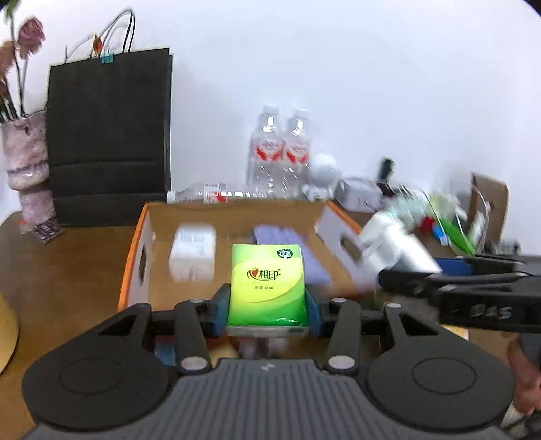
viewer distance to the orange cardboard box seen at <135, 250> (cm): 27
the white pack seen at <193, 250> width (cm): 6
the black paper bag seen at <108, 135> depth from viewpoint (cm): 35
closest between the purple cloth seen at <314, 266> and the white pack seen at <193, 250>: white pack
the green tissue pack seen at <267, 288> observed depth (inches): 6
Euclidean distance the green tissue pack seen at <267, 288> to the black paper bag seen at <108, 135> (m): 0.40
